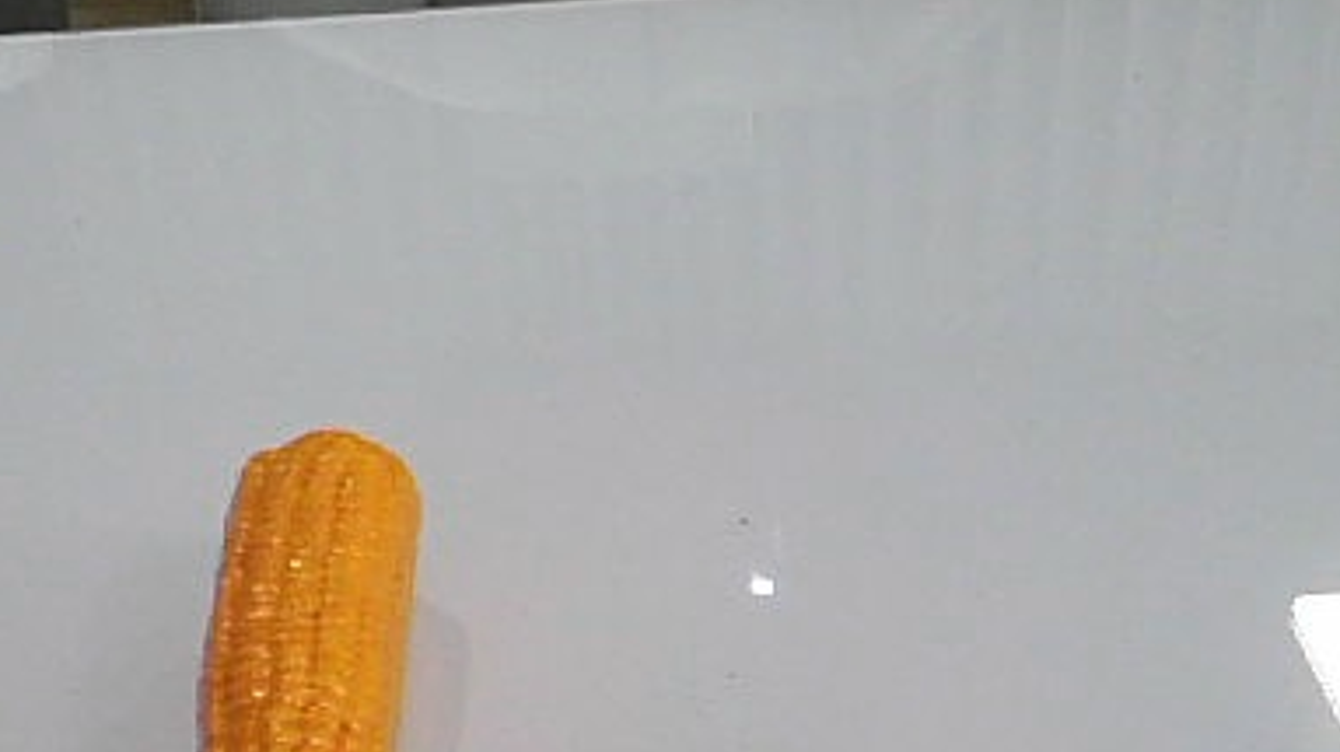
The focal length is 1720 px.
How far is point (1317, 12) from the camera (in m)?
0.772
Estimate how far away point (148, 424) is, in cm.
52.7
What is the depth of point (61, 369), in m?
0.564
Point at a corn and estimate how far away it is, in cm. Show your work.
Position in the image: (323, 529)
Endpoints: (208, 649), (403, 672)
Apparent span = √((403 - 208)² + (672 - 649)²) = 196 px
True span ≈ 4.2 cm
Distance = focal length · true span / apparent span = 1720 · 4.2 / 196 = 36.9 cm
